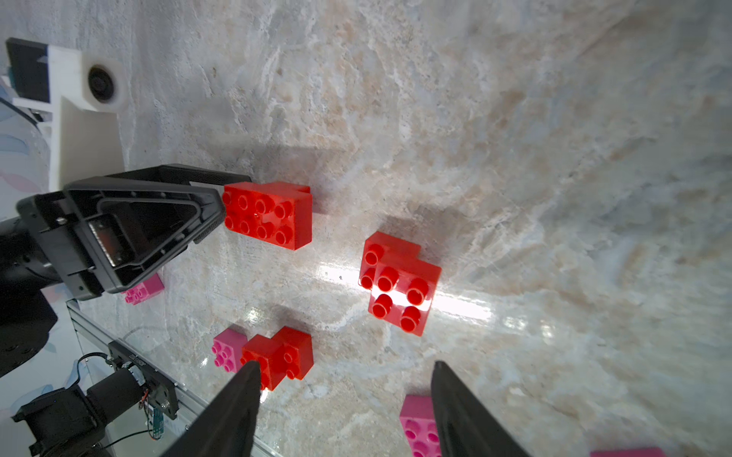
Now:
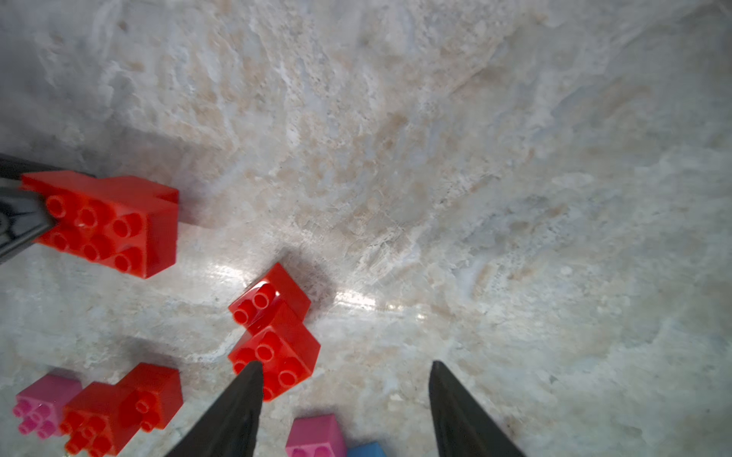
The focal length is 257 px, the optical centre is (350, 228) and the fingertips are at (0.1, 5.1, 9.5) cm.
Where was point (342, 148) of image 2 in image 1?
[452, 134]
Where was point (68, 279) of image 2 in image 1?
[241, 259]
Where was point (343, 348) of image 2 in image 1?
[455, 331]
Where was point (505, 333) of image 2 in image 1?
[675, 333]
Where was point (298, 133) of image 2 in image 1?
[410, 127]
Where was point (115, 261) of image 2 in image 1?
[276, 237]
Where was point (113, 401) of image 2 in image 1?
[270, 349]
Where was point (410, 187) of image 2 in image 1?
[529, 164]
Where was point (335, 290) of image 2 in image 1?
[446, 272]
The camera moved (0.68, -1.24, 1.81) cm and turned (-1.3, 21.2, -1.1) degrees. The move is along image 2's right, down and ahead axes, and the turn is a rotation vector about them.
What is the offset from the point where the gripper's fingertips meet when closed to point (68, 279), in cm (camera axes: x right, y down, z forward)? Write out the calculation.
In image 1: (241, 259)
Lens distortion: small, but non-square pixels can throw off triangulation
Depth by eye ≈ 17.9 cm
Right of the camera ≈ -19.7 cm
Down from the camera ≈ 3.3 cm
Offset = (right, down, depth) − fingertips = (-19.7, 3.3, 17.9) − (0.1, 5.1, 9.5) = (-19.8, -1.8, 8.4) cm
If I closed now, would that point be between the fingertips? no
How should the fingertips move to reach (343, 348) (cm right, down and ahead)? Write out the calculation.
In image 1: (455, 331)
Lens distortion: small
Without the rotation = (455, 331) rotated by (1.3, -21.2, 1.1) degrees = (352, 318)
Shift in y = 318 − 348 = -30 px
Pixels from centre = 318 − 228 = 90 px
Depth = (focal length × move down − pixels from centre × move ahead) / shift = (257 × (-1.24) − 90 × 1.81) / (-30) = (-318.68 − 162.9) / (-30) = -481.58 / (-30) = 16.1 cm
Right of the camera ≈ -0.4 cm
Down from the camera ≈ 7.0 cm
Offset = (right, down, depth) − fingertips = (-0.4, 7.0, 16.1) − (0.1, 5.1, 9.5) = (-0.5, 1.9, 6.6) cm
If I closed now, would that point be between the fingertips? no
